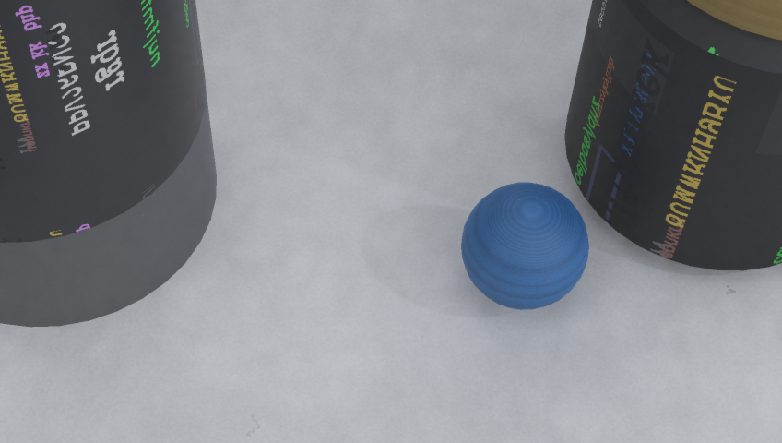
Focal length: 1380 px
So how far away from us is the surface at x=694, y=437 in this picture? Answer: 34.8 cm
how far away is the ball near x=525, y=245 from the camera in this shot Answer: 34.3 cm
Distance of the surface at x=553, y=46 from the lens? Answer: 42.1 cm
Check whether the distance from the camera to the surface at x=96, y=23 is below 40 cm. Return a boolean. Answer: True
please estimate depth for the surface at x=16, y=23 Answer: 26.9 cm
distance from the surface at x=714, y=29 to the ball near x=525, y=245? Answer: 7.2 cm
